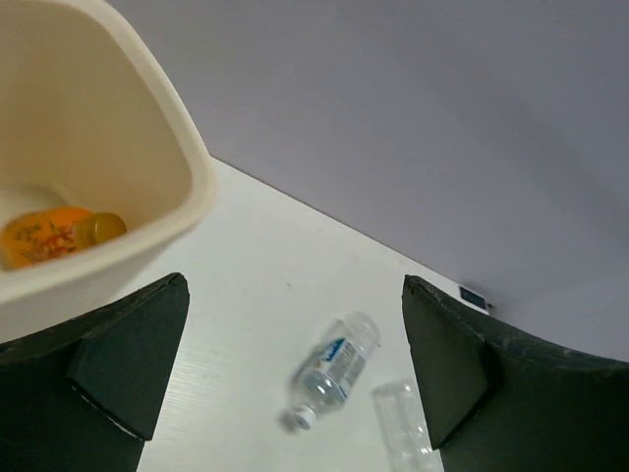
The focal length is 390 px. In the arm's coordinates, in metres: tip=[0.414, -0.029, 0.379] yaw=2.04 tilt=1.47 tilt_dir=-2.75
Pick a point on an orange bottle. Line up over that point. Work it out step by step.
Orange bottle: pixel (49, 235)
Going straight down, the gripper lands at: (81, 403)
Error right in the picture ≈ -0.084 m
Error up in the picture ≈ 0.138 m
Picture right, in the arm's axes = (cos(yaw), sin(yaw)) = (cos(2.04), sin(2.04)) = (-0.452, 0.892)
Picture up, in the arm's axes = (-sin(yaw), cos(yaw)) = (-0.892, -0.452)
Move = error right · picture right + error up · picture up = -0.084 · (-0.452, 0.892) + 0.138 · (-0.892, -0.452) = (-0.085, -0.137) m
Goal = tip + move = (0.414, -0.029) + (-0.085, -0.137) = (0.329, -0.166) m
Distance to move = √((-0.085)² + (-0.137)²) = 0.161 m
Lined up to begin with (within 0.02 m)? 0.161 ≥ 0.02, so no
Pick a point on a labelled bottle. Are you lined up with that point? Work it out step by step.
Labelled bottle: pixel (326, 378)
Going straight down, the gripper lands at: (81, 403)
Error right in the picture ≈ 0.275 m
Error up in the picture ≈ 0.054 m
Picture right, in the arm's axes = (cos(yaw), sin(yaw)) = (cos(2.04), sin(2.04)) = (-0.452, 0.892)
Picture up, in the arm's axes = (-sin(yaw), cos(yaw)) = (-0.892, -0.452)
Move = error right · picture right + error up · picture up = 0.275 · (-0.452, 0.892) + 0.054 · (-0.892, -0.452) = (-0.172, 0.221) m
Goal = tip + move = (0.414, -0.029) + (-0.172, 0.221) = (0.242, 0.192) m
Distance to move = √((-0.172)² + 0.221²) = 0.280 m
Lined up (within 0.02 m)? 0.280 ≥ 0.02, so no
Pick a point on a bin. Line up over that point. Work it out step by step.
Bin: pixel (99, 137)
Going straight down, the gripper lands at: (81, 403)
Error right in the picture ≈ -0.078 m, after correcting for the viewing angle (in raw pixels, the point is right of the landing spot)
Error up in the picture ≈ 0.185 m
Picture right, in the arm's axes = (cos(yaw), sin(yaw)) = (cos(2.04), sin(2.04)) = (-0.452, 0.892)
Picture up, in the arm's axes = (-sin(yaw), cos(yaw)) = (-0.892, -0.452)
Move = error right · picture right + error up · picture up = -0.078 · (-0.452, 0.892) + 0.185 · (-0.892, -0.452) = (-0.130, -0.153) m
Goal = tip + move = (0.414, -0.029) + (-0.130, -0.153) = (0.284, -0.182) m
Distance to move = √((-0.130)² + (-0.153)²) = 0.201 m
Lined up to begin with (within 0.02 m)? 0.201 ≥ 0.02, so no
